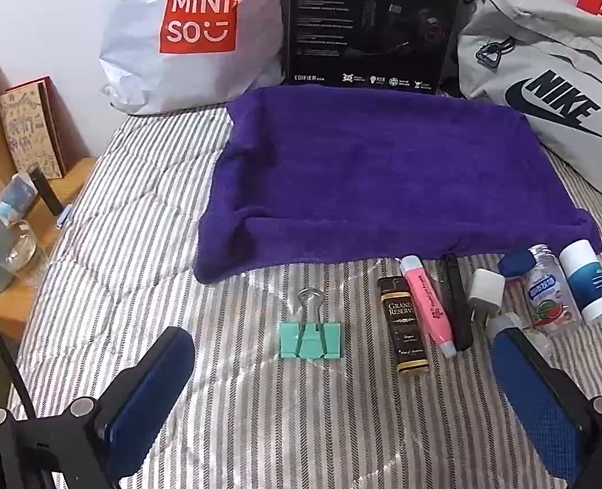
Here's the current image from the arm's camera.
Tell me how far it is between the surface at (578,364) and the surface at (549,310). Give it in mm. A rough figure will do. Number only.
Answer: 61
How far is the surface at (549,310) from me, looking through this camera? Give it in mm. A rough figure will do. Number only.
Answer: 227
Estimate how far the surface at (429,76) lies from the surface at (432,105) in the physical scene. Give it in mm. A rough figure will do. Number only.
Answer: 75
